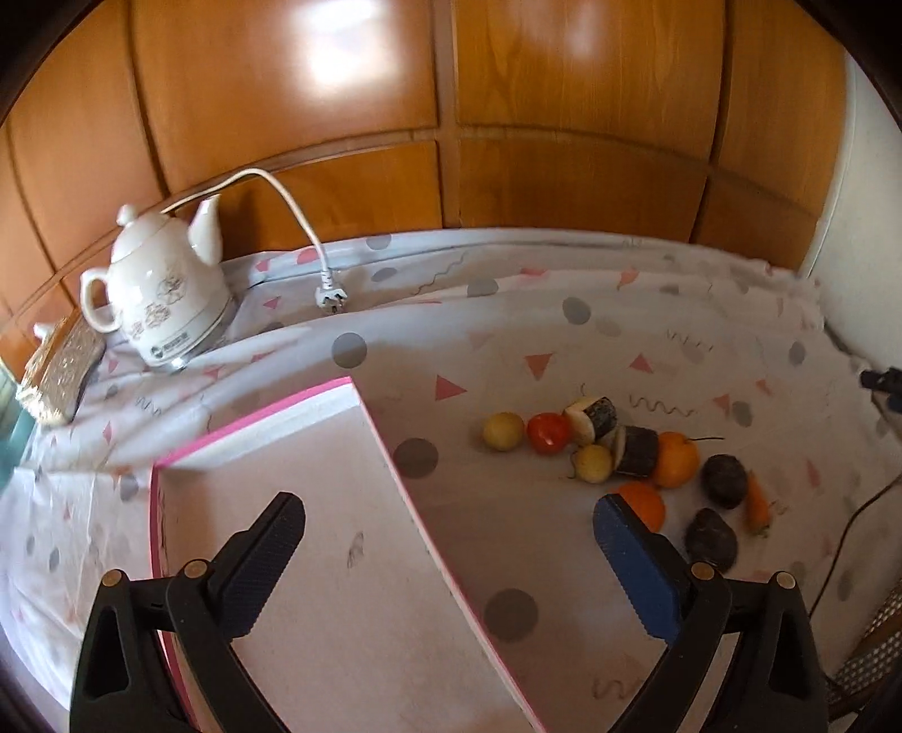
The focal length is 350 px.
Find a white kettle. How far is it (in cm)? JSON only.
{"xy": [167, 291], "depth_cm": 25.9}
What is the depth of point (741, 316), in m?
0.326
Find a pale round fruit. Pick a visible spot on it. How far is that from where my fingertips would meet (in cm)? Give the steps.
Where the fingertips would meet: at (447, 483), depth ≈ 13.1 cm
Pale round fruit: at (502, 431), depth ≈ 22.6 cm
Ahead = object depth - fingertip depth = 22.6 - 13.1 = 9.5 cm
Right of the fingertips ≈ 3.6 cm
Down from the fingertips ≈ -0.9 cm
Total distance = sqrt(ahead^2 + right^2 + down^2) = sqrt(9.5^2 + 3.6^2 + (-0.9)^2) = 10.2 cm
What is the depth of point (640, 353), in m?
0.299
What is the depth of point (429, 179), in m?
0.354
